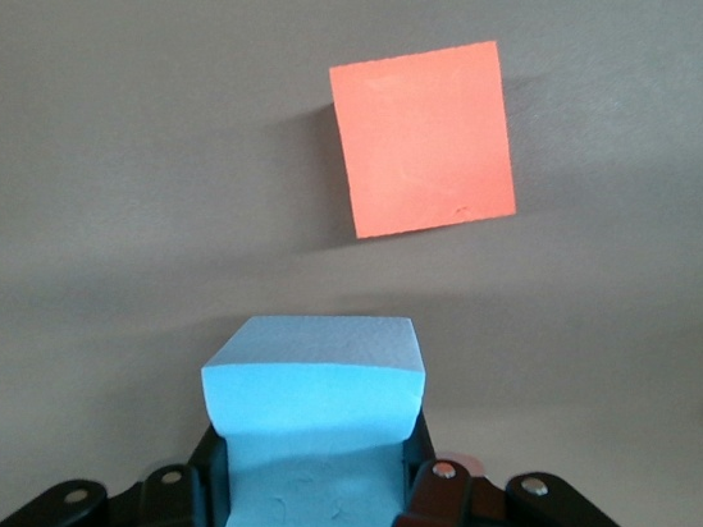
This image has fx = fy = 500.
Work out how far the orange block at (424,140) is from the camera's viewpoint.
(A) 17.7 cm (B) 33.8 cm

A

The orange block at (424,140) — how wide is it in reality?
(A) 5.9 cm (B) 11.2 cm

A

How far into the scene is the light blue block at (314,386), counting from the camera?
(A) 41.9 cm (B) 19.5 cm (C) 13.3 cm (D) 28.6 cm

C

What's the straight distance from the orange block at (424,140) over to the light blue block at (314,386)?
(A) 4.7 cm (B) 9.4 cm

B

